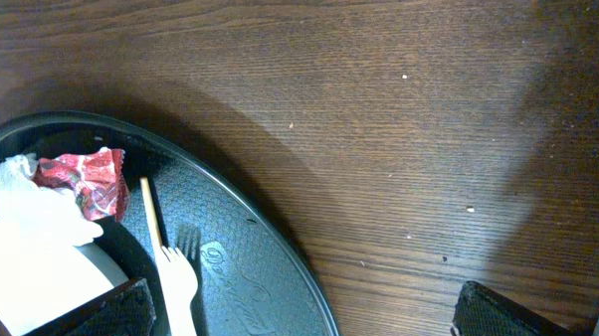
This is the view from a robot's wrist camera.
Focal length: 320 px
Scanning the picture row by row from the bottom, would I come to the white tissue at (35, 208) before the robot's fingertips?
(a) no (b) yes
a
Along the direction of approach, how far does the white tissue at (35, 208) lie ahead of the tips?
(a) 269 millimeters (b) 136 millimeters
b
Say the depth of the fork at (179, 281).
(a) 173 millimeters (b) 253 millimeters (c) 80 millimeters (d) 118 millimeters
b
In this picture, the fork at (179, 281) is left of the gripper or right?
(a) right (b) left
b
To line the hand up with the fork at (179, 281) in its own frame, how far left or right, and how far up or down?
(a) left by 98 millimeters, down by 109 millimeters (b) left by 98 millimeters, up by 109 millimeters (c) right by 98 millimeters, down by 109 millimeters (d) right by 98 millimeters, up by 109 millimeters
a
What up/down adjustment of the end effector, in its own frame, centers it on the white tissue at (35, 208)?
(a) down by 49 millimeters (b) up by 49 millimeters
a
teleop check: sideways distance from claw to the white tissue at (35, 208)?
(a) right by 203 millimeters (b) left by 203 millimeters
b
